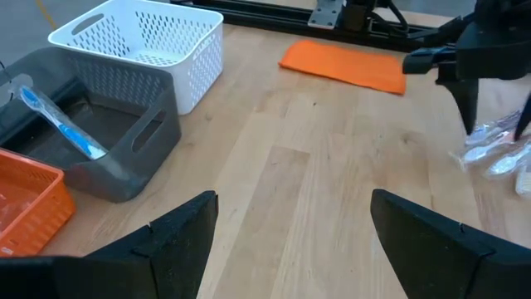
- the orange slotted plastic bin @ column 37, row 208 in-plane TCP correction: 0.208 metres to the left and 0.068 metres down
- the orange slotted plastic bin @ column 37, row 208 depth: 0.228 metres
- forward end effector travel left to the grey bin @ column 114, row 95: 0.276 metres
- forward gap from the jaw tips along the approach axis to the light-blue toothbrush: 0.213 metres
